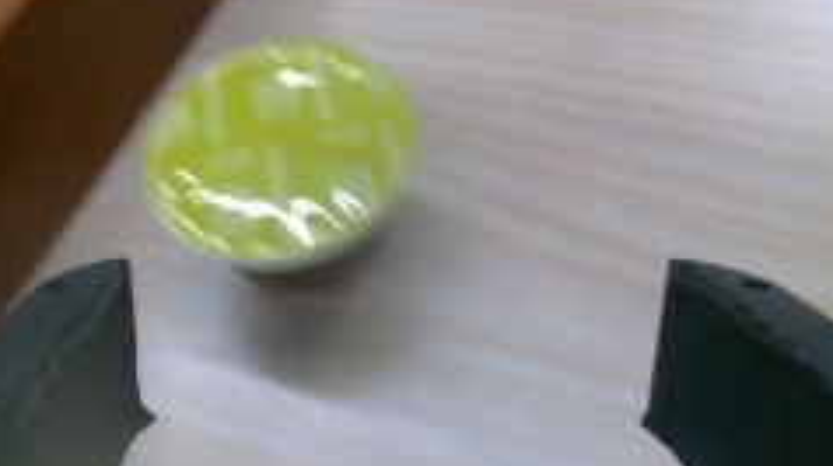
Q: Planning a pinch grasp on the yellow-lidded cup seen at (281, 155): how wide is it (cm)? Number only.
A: 5.3
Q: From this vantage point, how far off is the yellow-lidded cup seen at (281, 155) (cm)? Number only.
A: 14.7
